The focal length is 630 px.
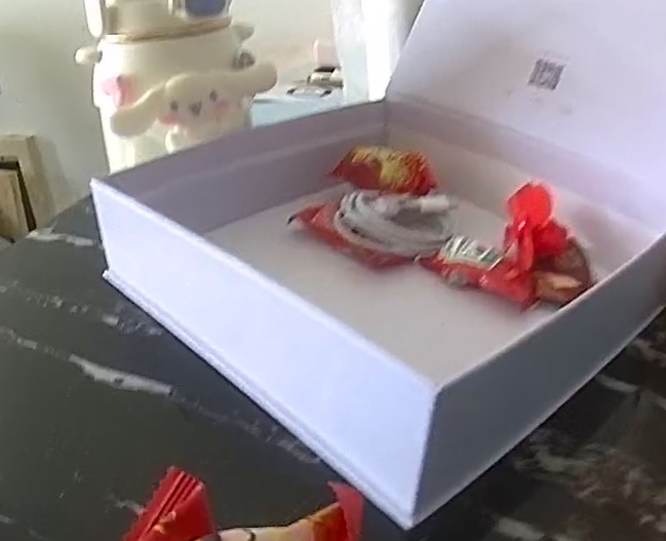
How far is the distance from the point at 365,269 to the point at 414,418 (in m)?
0.163

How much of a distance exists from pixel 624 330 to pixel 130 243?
0.785 feet

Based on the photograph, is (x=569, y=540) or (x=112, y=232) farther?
(x=112, y=232)

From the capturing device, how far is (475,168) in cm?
40.4

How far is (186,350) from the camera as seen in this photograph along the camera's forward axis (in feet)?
0.920

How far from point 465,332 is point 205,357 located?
0.393 ft

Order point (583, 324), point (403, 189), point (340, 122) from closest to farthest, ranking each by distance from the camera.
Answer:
point (583, 324)
point (403, 189)
point (340, 122)

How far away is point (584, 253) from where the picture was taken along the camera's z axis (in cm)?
33.3

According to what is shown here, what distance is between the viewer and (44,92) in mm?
867

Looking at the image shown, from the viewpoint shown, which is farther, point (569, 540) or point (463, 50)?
point (463, 50)

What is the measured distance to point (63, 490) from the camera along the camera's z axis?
20.6 cm

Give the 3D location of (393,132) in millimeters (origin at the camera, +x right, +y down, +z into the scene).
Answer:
(45, -99, 445)

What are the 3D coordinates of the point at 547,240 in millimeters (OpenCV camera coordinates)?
(113, -20, 323)

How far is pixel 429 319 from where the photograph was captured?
0.298 metres

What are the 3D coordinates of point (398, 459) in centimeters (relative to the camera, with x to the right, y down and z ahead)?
(2.1, 5.8, 19.1)

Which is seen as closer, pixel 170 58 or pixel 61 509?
pixel 61 509

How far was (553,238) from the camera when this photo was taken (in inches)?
12.73

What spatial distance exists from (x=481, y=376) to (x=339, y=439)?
6.0 cm

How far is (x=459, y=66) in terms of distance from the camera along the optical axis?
1.328 ft

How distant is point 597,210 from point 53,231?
34.1 cm

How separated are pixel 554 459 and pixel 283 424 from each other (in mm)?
108

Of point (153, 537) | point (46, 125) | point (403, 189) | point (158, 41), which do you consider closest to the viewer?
point (153, 537)

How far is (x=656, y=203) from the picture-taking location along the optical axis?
1.034ft
